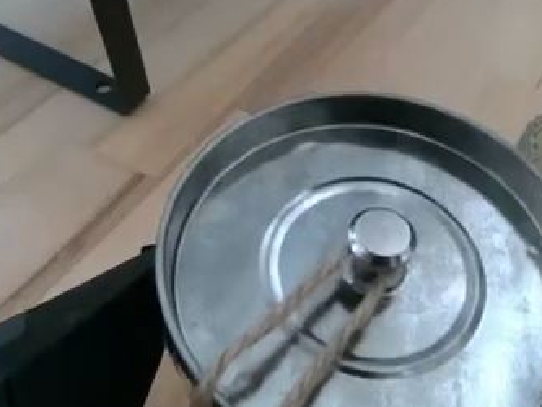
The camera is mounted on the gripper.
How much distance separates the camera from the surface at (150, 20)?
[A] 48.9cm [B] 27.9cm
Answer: B
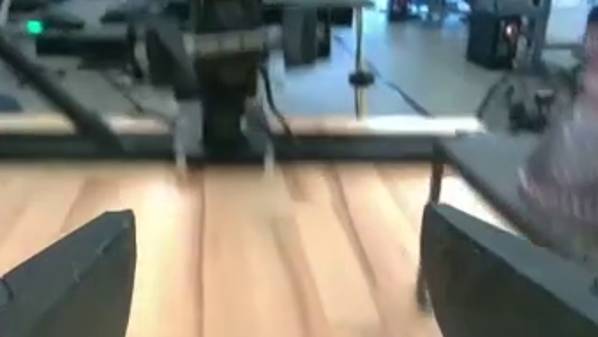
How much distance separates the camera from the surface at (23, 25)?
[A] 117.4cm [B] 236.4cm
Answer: A
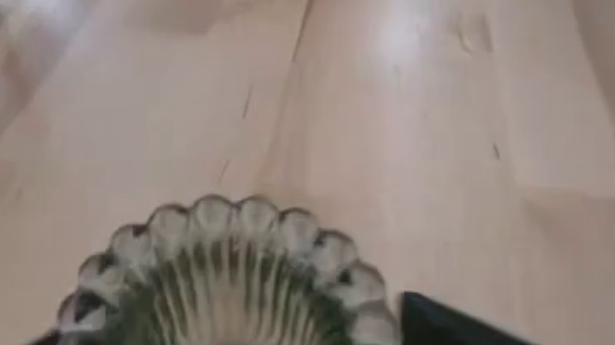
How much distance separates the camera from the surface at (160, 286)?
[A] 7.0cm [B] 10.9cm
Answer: A
